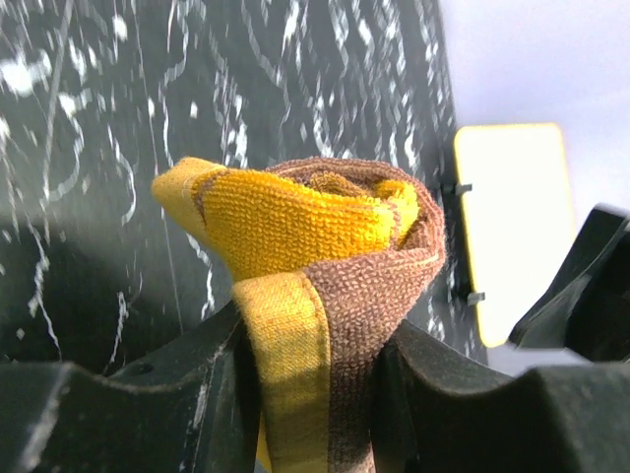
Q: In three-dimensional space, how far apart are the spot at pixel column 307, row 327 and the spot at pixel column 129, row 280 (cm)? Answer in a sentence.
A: In the real scene, the spot at pixel column 307, row 327 and the spot at pixel column 129, row 280 are separated by 12.0 cm, point to point.
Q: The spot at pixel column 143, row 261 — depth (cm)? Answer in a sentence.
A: The estimated depth of the spot at pixel column 143, row 261 from the camera is 18.9 cm.
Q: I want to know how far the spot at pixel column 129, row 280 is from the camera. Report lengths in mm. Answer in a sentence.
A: In camera coordinates, the spot at pixel column 129, row 280 has a depth of 182 mm.
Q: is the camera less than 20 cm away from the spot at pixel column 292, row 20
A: no
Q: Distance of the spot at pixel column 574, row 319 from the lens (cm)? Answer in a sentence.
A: The spot at pixel column 574, row 319 sits 27.5 cm from the camera.
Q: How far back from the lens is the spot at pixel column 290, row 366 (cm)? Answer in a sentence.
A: The range from the camera to the spot at pixel column 290, row 366 is 9.4 cm.
